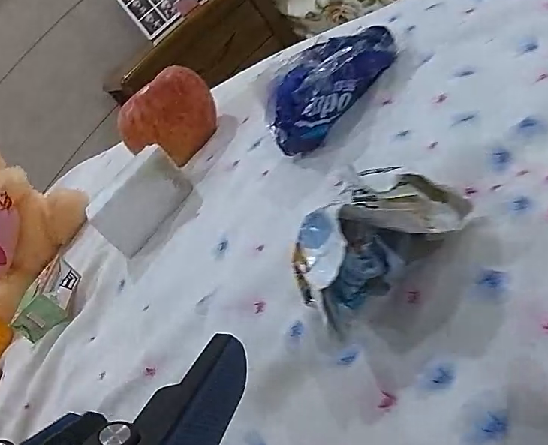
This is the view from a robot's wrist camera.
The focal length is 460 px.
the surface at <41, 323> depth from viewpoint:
15.1 in
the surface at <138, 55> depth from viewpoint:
56.6 in
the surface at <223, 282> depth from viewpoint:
10.0 in
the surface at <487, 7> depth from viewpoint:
10.5 in
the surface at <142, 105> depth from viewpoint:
14.8 in
